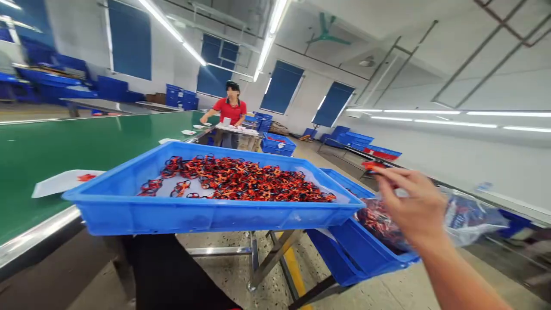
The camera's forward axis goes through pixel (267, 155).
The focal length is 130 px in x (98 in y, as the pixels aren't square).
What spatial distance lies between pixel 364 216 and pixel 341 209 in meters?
0.226

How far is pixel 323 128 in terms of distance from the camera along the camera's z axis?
776.8 centimetres

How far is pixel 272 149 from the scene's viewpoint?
1725 millimetres

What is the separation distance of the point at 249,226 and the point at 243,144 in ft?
10.275

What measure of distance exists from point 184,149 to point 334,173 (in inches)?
39.65

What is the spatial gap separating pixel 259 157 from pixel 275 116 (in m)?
7.012

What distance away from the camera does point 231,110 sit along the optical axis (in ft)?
5.857

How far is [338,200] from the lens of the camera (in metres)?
0.470

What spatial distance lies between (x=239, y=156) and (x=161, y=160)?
293mm

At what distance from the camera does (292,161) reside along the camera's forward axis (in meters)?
0.716

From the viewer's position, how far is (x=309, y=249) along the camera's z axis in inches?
39.72

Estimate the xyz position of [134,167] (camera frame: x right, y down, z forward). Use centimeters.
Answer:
(-34.7, 4.1, 35.2)

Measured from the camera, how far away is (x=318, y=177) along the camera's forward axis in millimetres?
586

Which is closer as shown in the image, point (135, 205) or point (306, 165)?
point (135, 205)

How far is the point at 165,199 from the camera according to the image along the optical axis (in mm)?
287

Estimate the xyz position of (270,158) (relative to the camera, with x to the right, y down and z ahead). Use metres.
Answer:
(0.019, 0.016, 0.664)

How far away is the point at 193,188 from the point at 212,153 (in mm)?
214

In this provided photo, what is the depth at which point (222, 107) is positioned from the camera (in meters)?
1.760

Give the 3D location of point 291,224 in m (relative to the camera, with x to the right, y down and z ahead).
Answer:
(0.073, 0.274, 0.405)
